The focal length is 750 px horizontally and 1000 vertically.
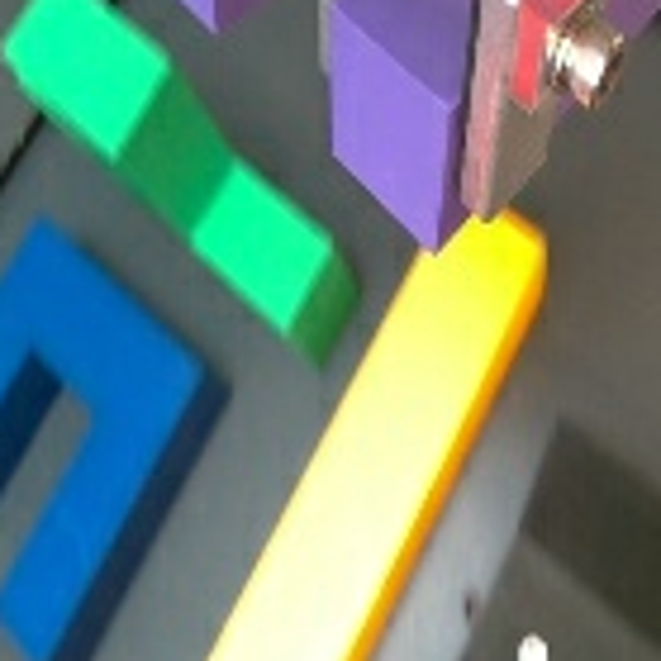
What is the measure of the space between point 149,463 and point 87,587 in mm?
40

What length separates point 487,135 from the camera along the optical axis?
0.13 meters

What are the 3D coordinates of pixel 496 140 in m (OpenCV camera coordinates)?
(0.029, -0.025, 0.128)

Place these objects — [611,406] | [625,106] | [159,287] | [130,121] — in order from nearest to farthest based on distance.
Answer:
[130,121], [611,406], [625,106], [159,287]

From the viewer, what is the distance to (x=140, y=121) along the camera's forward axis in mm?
240

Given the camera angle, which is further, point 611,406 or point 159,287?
point 159,287

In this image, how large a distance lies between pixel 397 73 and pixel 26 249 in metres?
0.24

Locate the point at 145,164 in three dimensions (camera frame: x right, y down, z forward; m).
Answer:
(-0.061, -0.042, 0.250)

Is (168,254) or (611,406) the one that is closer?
(611,406)

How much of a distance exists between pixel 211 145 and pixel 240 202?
0.82 inches

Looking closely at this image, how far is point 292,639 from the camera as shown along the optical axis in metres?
0.25

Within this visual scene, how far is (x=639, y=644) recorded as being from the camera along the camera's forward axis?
0.25m

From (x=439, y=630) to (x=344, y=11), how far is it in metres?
0.19

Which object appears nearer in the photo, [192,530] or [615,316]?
[615,316]

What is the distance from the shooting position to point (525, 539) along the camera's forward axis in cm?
27.0

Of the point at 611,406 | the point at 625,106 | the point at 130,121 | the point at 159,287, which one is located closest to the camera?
the point at 130,121

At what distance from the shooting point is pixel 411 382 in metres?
0.26

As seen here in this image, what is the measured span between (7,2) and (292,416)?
0.21 metres

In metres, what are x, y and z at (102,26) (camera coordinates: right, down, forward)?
(-0.077, -0.077, 0.251)

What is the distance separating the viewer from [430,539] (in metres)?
0.28

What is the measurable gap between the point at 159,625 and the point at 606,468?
0.18 m

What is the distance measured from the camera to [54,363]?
0.31 m

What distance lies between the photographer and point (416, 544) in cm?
27.1
